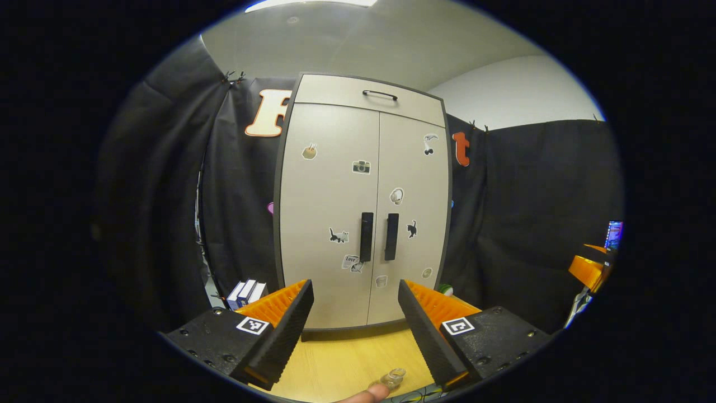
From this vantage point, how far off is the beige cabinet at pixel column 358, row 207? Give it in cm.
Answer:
approx. 43.2 centimeters
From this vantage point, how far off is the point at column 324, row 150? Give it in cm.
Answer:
approx. 40.7 centimeters
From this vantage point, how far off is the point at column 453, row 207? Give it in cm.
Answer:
approx. 95.2 centimeters
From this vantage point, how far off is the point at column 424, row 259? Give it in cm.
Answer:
approx. 49.4 centimeters
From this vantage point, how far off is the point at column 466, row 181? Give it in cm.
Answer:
approx. 96.6 centimeters
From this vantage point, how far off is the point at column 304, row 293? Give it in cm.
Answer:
approx. 12.2 centimeters
